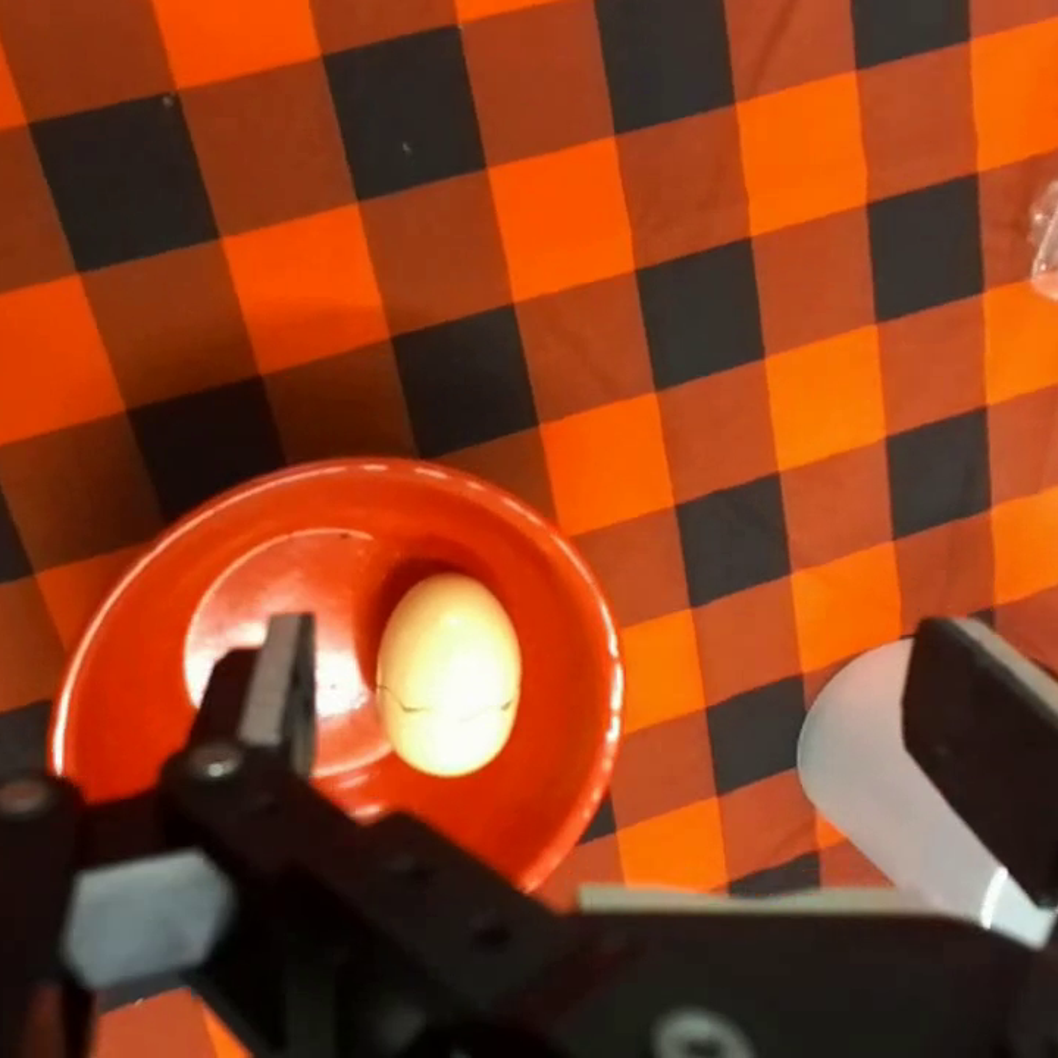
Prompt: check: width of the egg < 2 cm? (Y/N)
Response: N

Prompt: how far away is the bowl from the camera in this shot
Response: Approximately 33.6 cm

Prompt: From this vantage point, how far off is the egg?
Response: Approximately 31.9 cm

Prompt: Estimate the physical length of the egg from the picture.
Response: Approximately 6.2 cm

